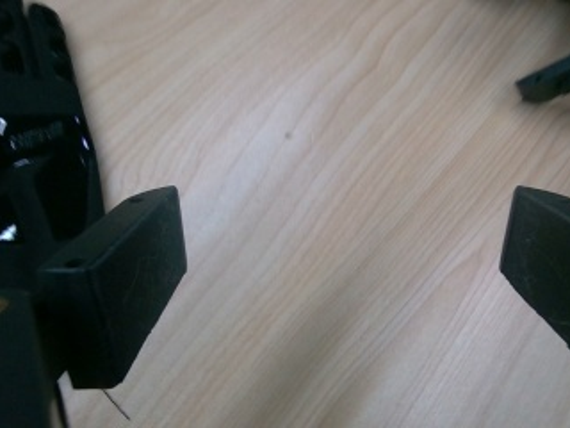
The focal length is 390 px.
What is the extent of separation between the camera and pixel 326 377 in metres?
0.160

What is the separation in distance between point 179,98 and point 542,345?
218 mm

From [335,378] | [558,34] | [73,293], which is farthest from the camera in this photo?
[558,34]

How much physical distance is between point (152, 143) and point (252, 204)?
6.3 centimetres

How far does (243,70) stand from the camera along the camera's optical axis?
225 mm

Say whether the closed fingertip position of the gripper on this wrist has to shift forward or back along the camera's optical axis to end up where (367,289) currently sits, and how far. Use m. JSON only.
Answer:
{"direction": "forward", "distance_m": 0.064}

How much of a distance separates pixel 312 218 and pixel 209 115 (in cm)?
8.1

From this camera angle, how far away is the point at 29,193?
0.600ft

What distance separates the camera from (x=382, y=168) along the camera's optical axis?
0.199 meters

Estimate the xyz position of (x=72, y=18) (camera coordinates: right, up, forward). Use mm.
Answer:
(-127, 117, 241)

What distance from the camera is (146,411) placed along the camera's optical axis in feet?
0.515

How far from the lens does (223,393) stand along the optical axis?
0.159 metres

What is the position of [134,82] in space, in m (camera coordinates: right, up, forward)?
(-0.083, 0.073, 0.222)

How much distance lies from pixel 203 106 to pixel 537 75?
183 millimetres

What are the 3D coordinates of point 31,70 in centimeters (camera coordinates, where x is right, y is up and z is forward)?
(-12.8, 7.3, 20.6)

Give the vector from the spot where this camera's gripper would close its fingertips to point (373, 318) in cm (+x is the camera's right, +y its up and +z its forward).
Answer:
(2.0, -4.4, 5.9)

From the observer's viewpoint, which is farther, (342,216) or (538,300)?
(342,216)

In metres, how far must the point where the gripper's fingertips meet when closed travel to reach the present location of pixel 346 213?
0.080

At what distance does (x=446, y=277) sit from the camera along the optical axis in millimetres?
176

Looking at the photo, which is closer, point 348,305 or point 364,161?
point 348,305

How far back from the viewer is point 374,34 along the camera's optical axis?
0.237 m

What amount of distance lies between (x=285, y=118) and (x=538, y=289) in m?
0.158

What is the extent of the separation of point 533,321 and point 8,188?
9.67 inches

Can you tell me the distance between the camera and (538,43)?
23.7 cm

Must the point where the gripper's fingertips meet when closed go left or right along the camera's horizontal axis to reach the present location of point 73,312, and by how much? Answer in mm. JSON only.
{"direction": "left", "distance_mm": 54}

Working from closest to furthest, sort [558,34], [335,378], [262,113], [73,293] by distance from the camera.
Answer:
[73,293] → [335,378] → [262,113] → [558,34]

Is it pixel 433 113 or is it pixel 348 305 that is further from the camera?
pixel 433 113
